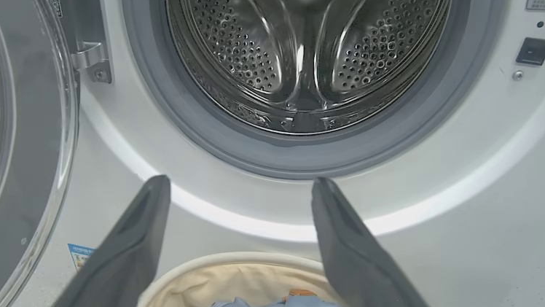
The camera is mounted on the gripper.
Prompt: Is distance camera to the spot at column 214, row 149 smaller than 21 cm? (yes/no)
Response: No.

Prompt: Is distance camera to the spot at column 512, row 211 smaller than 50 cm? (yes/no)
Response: Yes.

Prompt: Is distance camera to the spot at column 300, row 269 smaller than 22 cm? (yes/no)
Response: No.

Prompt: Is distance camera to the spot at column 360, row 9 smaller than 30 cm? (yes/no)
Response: No.

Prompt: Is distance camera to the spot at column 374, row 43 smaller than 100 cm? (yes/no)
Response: Yes.

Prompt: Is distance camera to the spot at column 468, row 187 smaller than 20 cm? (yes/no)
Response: No.

